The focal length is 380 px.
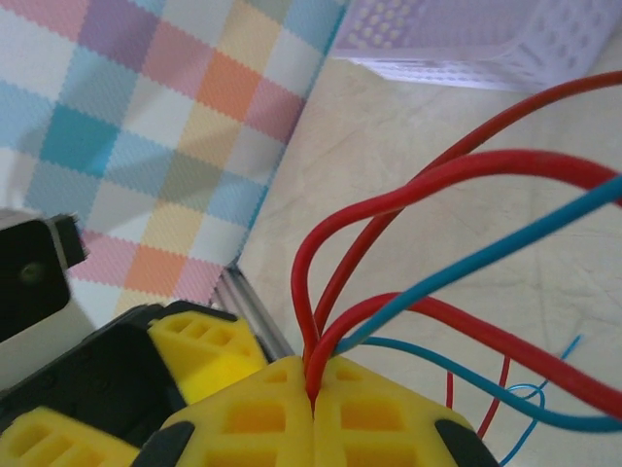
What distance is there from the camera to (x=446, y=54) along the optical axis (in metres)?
0.275

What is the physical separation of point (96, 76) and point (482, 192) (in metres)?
0.550

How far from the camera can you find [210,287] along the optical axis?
0.744 metres

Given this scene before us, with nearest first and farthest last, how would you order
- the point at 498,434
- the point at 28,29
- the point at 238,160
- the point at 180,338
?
the point at 180,338 < the point at 498,434 < the point at 28,29 < the point at 238,160

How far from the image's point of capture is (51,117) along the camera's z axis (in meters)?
0.548

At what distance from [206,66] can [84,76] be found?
17.9cm

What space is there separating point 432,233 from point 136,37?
0.516 meters

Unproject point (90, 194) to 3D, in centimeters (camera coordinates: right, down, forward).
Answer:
(-34.2, -6.5, 60.2)

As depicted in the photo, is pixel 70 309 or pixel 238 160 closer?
pixel 70 309

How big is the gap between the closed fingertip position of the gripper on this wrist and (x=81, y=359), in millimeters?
116

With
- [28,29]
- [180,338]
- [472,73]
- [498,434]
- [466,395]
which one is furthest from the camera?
[28,29]

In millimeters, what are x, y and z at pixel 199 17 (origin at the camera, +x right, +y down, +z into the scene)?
(-165, -336, 587)

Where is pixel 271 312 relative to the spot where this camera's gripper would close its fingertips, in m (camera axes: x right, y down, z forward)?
(-0.051, 0.075, 0.447)

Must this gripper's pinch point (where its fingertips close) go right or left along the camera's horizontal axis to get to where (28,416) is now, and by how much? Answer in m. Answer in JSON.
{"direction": "left", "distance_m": 0.092}

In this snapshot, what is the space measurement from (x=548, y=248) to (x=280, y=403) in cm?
25.1

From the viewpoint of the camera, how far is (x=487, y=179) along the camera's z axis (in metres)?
0.312

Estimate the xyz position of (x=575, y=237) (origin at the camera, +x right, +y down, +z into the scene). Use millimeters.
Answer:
(174, 2, 244)

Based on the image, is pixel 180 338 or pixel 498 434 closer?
pixel 180 338

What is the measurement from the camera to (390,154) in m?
0.425

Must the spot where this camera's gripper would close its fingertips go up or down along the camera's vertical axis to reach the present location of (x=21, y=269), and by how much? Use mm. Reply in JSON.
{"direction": "up", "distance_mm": 22}

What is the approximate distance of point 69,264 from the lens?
160 millimetres

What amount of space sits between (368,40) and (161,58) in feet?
1.090

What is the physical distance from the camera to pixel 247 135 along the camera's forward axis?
2.220 ft

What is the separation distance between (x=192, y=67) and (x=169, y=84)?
0.046 metres

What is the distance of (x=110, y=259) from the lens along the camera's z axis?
64.7 cm

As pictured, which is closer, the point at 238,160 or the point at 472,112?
the point at 472,112

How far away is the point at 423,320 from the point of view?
324mm
